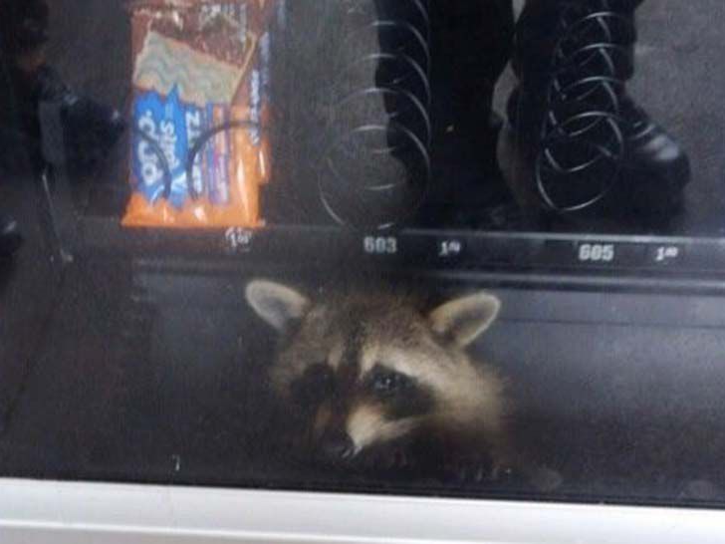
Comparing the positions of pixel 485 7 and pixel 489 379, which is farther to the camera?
pixel 489 379

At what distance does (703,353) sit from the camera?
27.3 inches

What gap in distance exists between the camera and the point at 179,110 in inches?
25.5

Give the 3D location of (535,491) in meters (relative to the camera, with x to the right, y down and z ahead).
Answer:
(0.11, 0.14, 0.72)

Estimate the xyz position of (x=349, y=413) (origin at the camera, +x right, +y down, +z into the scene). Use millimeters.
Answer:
(-8, 87, 707)

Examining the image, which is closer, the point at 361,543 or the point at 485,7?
the point at 485,7

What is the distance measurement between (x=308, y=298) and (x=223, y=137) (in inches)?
4.2

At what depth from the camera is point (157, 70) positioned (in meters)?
0.64

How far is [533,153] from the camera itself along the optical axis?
65cm

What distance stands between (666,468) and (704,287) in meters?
0.12

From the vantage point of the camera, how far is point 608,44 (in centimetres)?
60

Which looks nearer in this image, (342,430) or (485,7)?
(485,7)

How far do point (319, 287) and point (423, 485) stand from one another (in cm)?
15

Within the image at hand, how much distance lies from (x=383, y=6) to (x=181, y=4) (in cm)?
11

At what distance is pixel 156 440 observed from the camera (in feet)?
2.40

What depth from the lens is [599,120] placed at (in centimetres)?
63

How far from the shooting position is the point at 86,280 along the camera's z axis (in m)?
0.70

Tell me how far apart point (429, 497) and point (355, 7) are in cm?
31

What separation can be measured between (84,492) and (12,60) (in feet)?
0.93

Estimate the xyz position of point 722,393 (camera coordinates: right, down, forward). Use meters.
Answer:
(0.22, 0.07, 0.70)

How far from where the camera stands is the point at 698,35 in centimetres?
58
